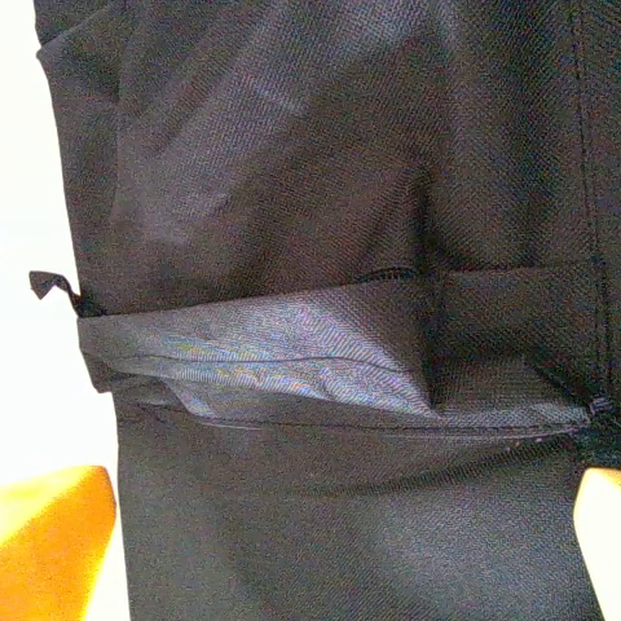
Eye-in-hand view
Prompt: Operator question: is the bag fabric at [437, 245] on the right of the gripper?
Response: yes

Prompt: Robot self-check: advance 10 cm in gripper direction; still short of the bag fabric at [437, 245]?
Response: no

